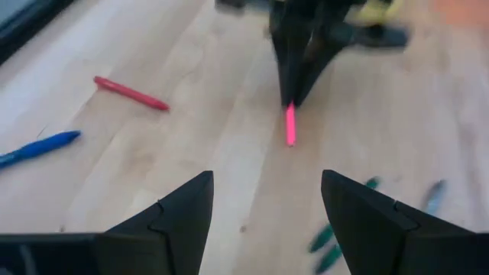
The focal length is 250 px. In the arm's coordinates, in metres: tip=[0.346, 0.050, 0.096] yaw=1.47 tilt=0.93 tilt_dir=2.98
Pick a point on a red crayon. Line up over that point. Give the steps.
Red crayon: pixel (148, 100)
Where the gripper would land: (248, 234)
Offset right in the image ≈ -0.101 m
Offset up in the image ≈ 0.123 m
Image right, in the arm's axes = (cos(yaw), sin(yaw)) = (cos(1.47), sin(1.47)) = (0.101, 0.995)
Image up, in the arm's axes = (-sin(yaw), cos(yaw)) = (-0.995, 0.101)
Move = offset right × image right + offset up × image up = -0.101 × (0.101, 0.995) + 0.123 × (-0.995, 0.101) = (-0.133, -0.088) m
Target = tip + move = (0.346, 0.050) + (-0.133, -0.088) = (0.213, -0.038) m
Distance to move = √((-0.133)² + (-0.088)²) = 0.159 m
Lined up before moving (within 0.02 m)? 0.159 ≥ 0.02, so no
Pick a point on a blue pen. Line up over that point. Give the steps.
Blue pen: pixel (43, 146)
Where the gripper would land: (248, 234)
Offset right in the image ≈ -0.180 m
Offset up in the image ≈ 0.067 m
Image right, in the arm's axes = (cos(yaw), sin(yaw)) = (cos(1.47), sin(1.47)) = (0.101, 0.995)
Image up, in the arm's axes = (-sin(yaw), cos(yaw)) = (-0.995, 0.101)
Move = offset right × image right + offset up × image up = -0.180 × (0.101, 0.995) + 0.067 × (-0.995, 0.101) = (-0.085, -0.172) m
Target = tip + move = (0.346, 0.050) + (-0.085, -0.172) = (0.261, -0.122) m
Distance to move = √((-0.085)² + (-0.172)²) = 0.192 m
Lined up before moving (within 0.02 m)? 0.192 ≥ 0.02, so no
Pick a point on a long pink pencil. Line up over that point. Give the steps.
Long pink pencil: pixel (289, 113)
Where the gripper would land: (248, 234)
Offset right in the image ≈ 0.038 m
Offset up in the image ≈ 0.110 m
Image right, in the arm's axes = (cos(yaw), sin(yaw)) = (cos(1.47), sin(1.47)) = (0.101, 0.995)
Image up, in the arm's axes = (-sin(yaw), cos(yaw)) = (-0.995, 0.101)
Move = offset right × image right + offset up × image up = 0.038 × (0.101, 0.995) + 0.110 × (-0.995, 0.101) = (-0.106, 0.049) m
Target = tip + move = (0.346, 0.050) + (-0.106, 0.049) = (0.240, 0.099) m
Distance to move = √((-0.106)² + 0.049²) = 0.117 m
Lined up before moving (within 0.02 m)? 0.117 ≥ 0.02, so no
